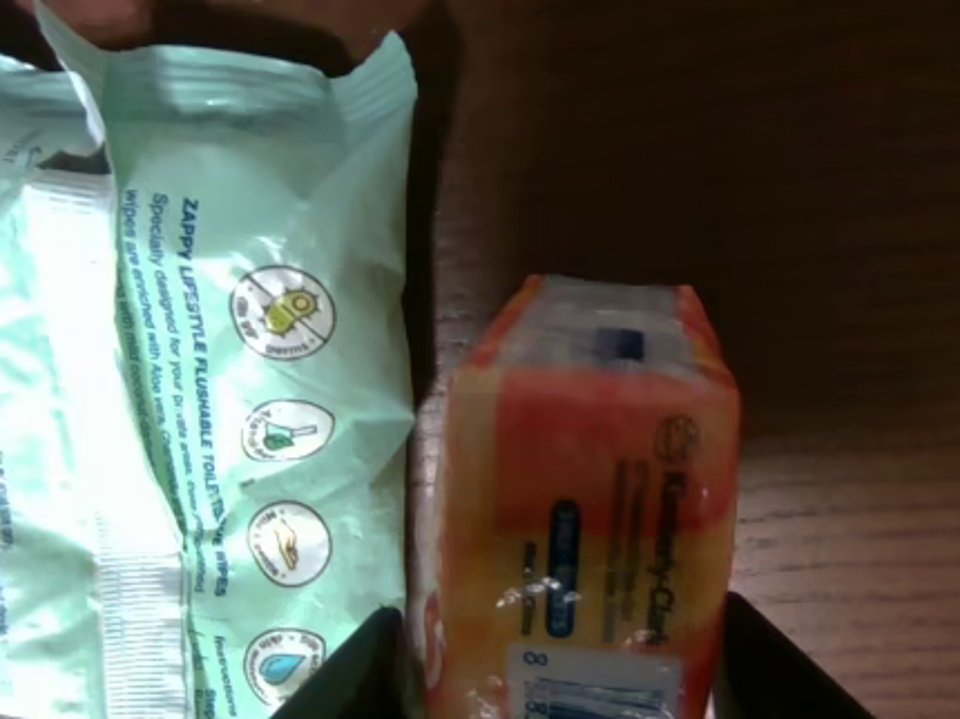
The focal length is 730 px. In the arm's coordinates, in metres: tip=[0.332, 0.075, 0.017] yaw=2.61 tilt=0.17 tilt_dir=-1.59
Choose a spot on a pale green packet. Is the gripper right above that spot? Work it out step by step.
Pale green packet: pixel (260, 146)
Where the gripper would land: (541, 664)
Error right in the image ≈ -0.036 m
Error up in the image ≈ 0.065 m
Image right, in the arm's axes = (cos(yaw), sin(yaw)) = (cos(2.61), sin(2.61)) = (-0.862, 0.507)
Image up, in the arm's axes = (-sin(yaw), cos(yaw)) = (-0.507, -0.862)
Move = error right * image right + error up * image up = -0.036 * (-0.862, 0.507) + 0.065 * (-0.507, -0.862) = (-0.002, -0.074) m
New position = tip + move = (0.332, 0.075) + (-0.002, -0.074) = (0.330, 0.001) m
Distance to move = sqrt((-0.002)^2 + (-0.074)^2) = 0.074 m
Lined up (within 0.02 m)? 0.074 >= 0.02, so no
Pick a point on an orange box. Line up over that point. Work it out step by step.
Orange box: pixel (577, 550)
Where the gripper would land: (541, 664)
Error right in the image ≈ 0.006 m
Error up in the image ≈ 0.030 m
Image right, in the arm's axes = (cos(yaw), sin(yaw)) = (cos(2.61), sin(2.61)) = (-0.862, 0.507)
Image up, in the arm's axes = (-sin(yaw), cos(yaw)) = (-0.507, -0.862)
Move = error right * image right + error up * image up = 0.006 * (-0.862, 0.507) + 0.030 * (-0.507, -0.862) = (-0.020, -0.023) m
New position = tip + move = (0.332, 0.075) + (-0.020, -0.023) = (0.312, 0.052) m
Distance to move = sqrt((-0.020)^2 + (-0.023)^2) = 0.030 m
Lined up before moving (within 0.02 m)? 0.030 >= 0.02, so no
